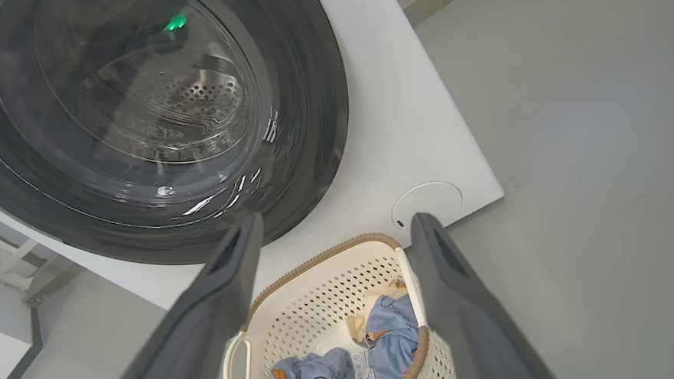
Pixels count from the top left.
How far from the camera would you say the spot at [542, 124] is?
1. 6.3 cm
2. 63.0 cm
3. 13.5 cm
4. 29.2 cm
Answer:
2. 63.0 cm
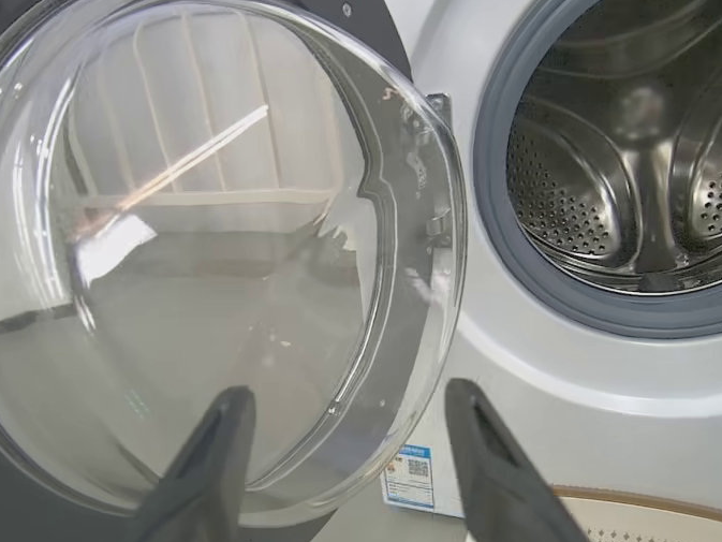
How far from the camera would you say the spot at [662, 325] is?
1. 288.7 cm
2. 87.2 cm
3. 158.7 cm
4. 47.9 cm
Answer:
4. 47.9 cm
